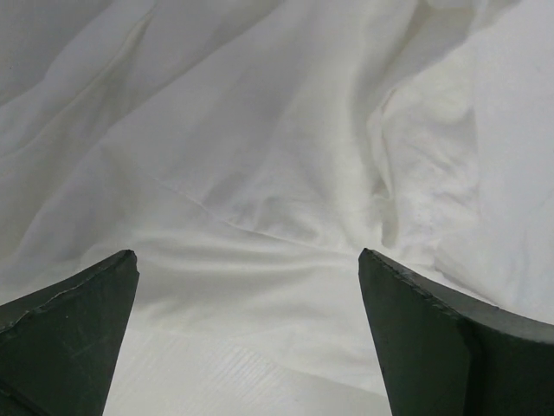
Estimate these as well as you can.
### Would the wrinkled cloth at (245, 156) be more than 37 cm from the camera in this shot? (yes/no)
No

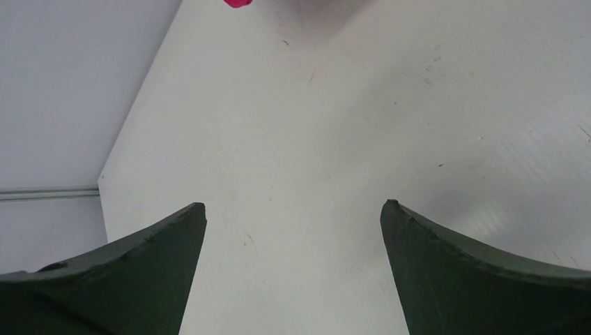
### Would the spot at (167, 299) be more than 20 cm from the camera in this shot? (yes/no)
No

